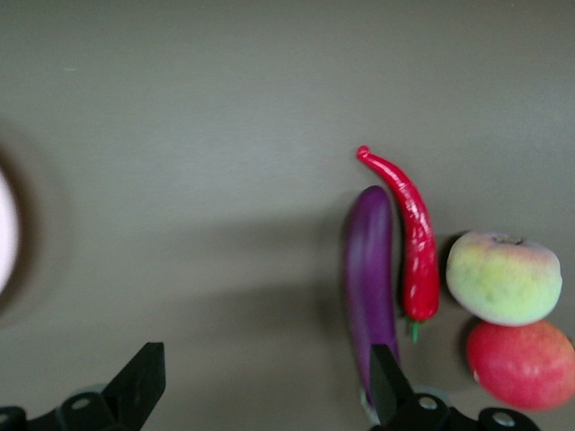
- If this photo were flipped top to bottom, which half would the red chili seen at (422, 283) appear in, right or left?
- Right.
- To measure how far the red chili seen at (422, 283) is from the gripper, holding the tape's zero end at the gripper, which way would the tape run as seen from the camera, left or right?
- Right.
